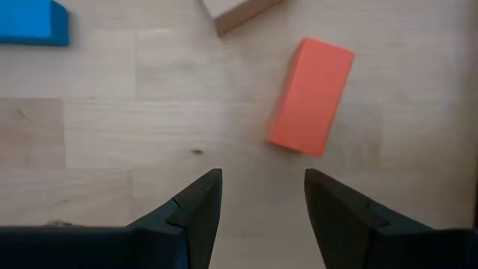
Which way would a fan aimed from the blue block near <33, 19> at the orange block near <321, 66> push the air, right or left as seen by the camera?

right

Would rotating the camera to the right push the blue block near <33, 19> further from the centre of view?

yes

